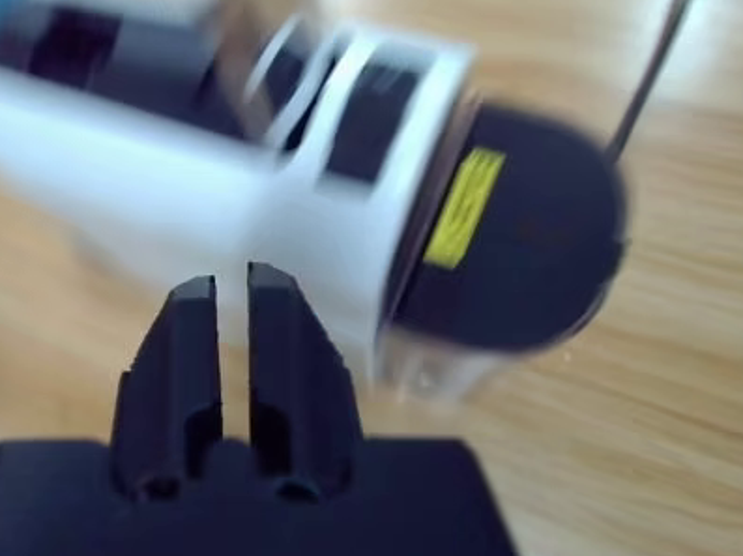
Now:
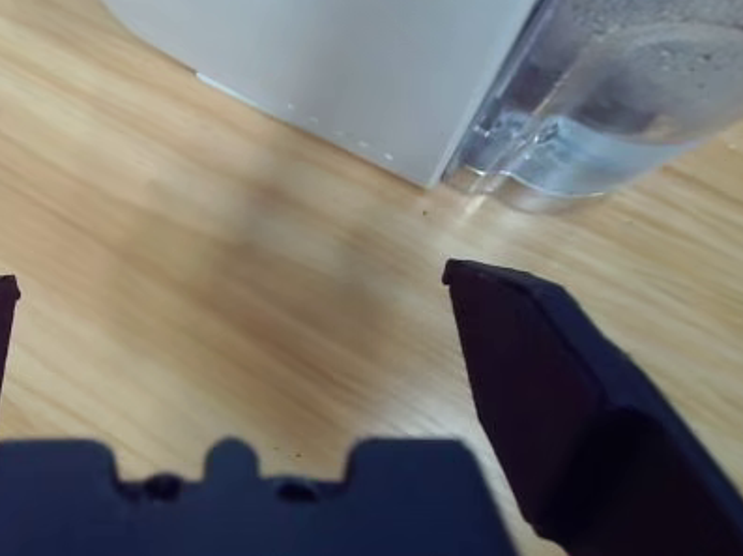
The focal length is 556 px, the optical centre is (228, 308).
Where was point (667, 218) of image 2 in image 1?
[532, 397]
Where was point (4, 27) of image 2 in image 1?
[78, 309]
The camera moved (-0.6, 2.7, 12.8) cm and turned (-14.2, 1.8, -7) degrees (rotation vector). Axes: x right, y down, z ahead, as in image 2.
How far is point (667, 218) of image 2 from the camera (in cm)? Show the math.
In image 1: (532, 397)
Lens distortion: small
Without the rotation = (532, 397) rotated by (14.2, -1.8, 7) degrees = (501, 293)
Parallax in x = 501 - 667 = -166 px
Pixels from centre = 501 - 228 = 273 px
Depth = (focal length * move right - pixels from centre * move ahead) / parallax = (556 * (-0.6) - 273 * 12.8) / (-166) = (-333.6 - 3494.4) / (-166) = -3828 / (-166) = 23.1 cm
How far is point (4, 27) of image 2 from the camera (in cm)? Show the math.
In image 1: (78, 309)
Lens distortion: small
Without the rotation = (78, 309) rotated by (14.2, -1.8, 7) degrees = (63, 147)
Parallax in y = 147 - 27 = 120 px
Pixels from centre = 147 - 308 = -161 px
Depth = (focal length * move down - pixels from centre * move ahead) / parallax = (556 * 2.7 - (-161) * 12.8) / 120 = (1501.2 - (-2060.8)) / 120 = 3562 / 120 = 29.7 cm
